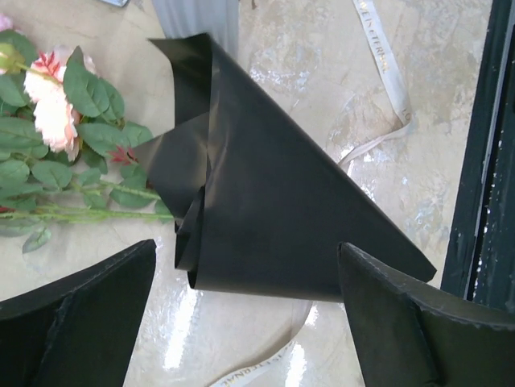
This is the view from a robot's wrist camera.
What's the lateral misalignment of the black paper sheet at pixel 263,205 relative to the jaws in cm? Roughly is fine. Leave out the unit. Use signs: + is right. 1
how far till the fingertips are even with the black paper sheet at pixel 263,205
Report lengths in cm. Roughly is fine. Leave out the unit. 10
